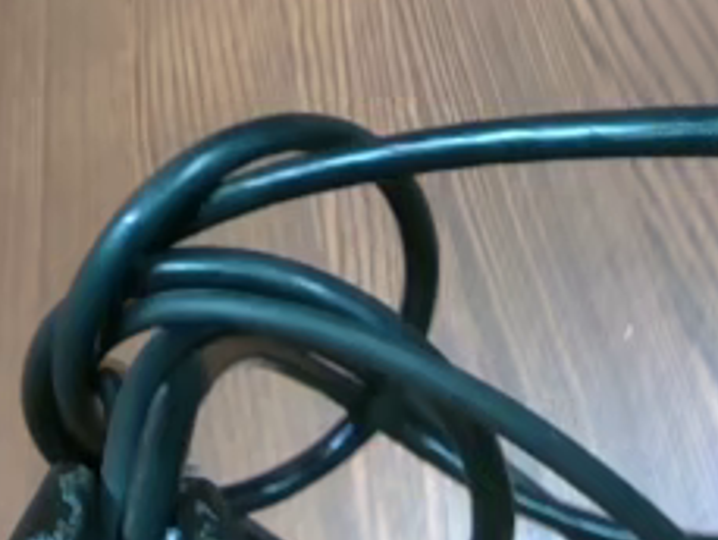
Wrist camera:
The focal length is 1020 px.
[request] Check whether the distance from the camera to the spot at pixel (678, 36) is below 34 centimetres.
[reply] No.
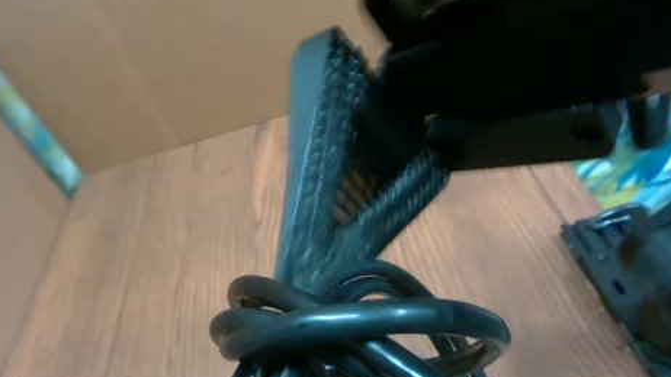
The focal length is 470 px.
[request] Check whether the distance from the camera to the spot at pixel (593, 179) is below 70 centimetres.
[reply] No.
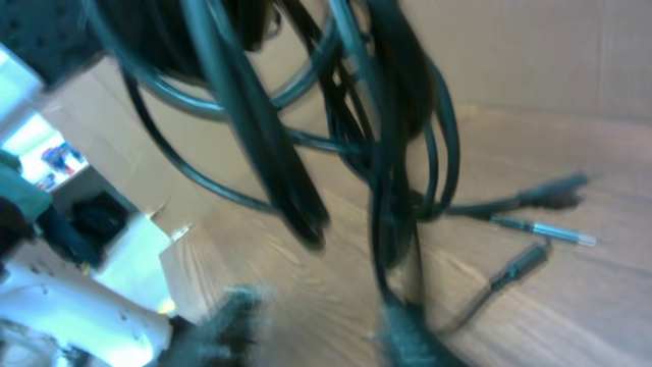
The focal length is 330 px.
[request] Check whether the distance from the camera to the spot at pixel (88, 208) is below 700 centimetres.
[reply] Yes.
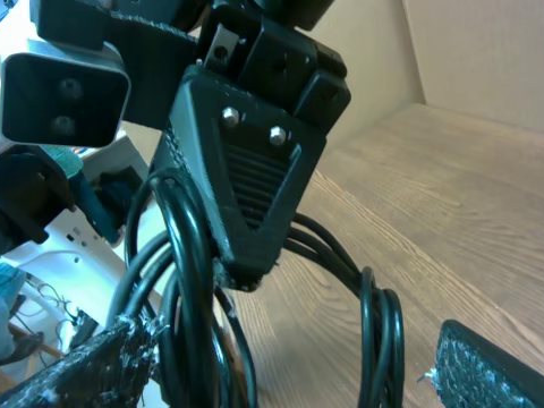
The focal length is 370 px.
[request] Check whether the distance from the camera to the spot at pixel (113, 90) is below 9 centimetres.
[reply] No.
